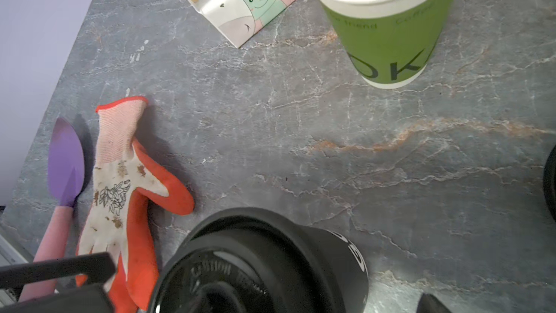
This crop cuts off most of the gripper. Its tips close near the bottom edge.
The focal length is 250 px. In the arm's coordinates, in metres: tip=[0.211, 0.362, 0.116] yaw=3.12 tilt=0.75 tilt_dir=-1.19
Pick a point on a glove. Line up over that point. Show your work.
Glove: pixel (132, 180)
Where the gripper would land: (312, 311)
Gap right in the picture: about -0.224 m
Gap up in the picture: about 0.070 m
Picture right, in the arm's axes = (cos(yaw), sin(yaw)) = (cos(3.12), sin(3.12)) = (-1.000, 0.022)
Picture up, in the arm's axes = (-sin(yaw), cos(yaw)) = (-0.022, -1.000)
Move = gap right * picture right + gap up * picture up = -0.224 * (-1.000, 0.022) + 0.070 * (-0.022, -1.000) = (0.222, -0.075) m
Target = tip + move = (0.211, 0.362) + (0.222, -0.075) = (0.433, 0.287) m
Length of the move = sqrt(0.222^2 + (-0.075)^2) = 0.234 m
Lined up to begin with (within 0.02 m)? 0.234 >= 0.02, so no
